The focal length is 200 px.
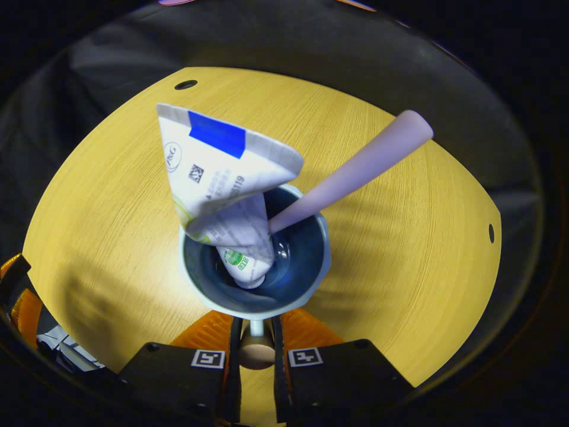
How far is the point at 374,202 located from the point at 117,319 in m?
0.367

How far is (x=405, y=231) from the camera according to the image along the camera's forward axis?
0.216 m

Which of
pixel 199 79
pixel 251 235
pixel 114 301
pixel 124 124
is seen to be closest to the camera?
pixel 251 235

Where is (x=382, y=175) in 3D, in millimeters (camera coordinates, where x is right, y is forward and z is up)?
(140, 241, 60)

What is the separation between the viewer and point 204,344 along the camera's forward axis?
6.3cm

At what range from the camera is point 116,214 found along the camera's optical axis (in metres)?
0.171

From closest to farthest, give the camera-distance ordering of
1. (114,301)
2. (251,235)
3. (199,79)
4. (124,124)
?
(251,235) → (114,301) → (124,124) → (199,79)

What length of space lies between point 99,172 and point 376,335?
47.3 centimetres

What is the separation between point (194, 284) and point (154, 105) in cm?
39.1

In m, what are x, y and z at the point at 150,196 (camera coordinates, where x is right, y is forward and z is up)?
(-0.159, 0.187, 0.025)

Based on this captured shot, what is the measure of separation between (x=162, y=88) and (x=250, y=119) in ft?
0.921

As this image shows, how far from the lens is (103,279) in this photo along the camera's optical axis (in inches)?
5.51

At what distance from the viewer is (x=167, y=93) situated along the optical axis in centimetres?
26.7

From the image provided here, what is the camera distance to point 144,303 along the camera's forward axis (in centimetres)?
14.4

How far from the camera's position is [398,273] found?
0.638 ft

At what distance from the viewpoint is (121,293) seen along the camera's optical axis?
141mm

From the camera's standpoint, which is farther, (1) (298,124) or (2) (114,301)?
(1) (298,124)

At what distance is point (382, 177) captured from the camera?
0.240 m

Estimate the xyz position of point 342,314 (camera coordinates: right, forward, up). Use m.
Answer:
(0.067, 0.172, -0.121)

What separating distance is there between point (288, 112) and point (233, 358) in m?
0.329

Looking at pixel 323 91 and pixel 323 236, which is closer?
pixel 323 236

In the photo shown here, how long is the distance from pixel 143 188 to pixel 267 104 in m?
0.244

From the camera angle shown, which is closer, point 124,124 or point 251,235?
point 251,235
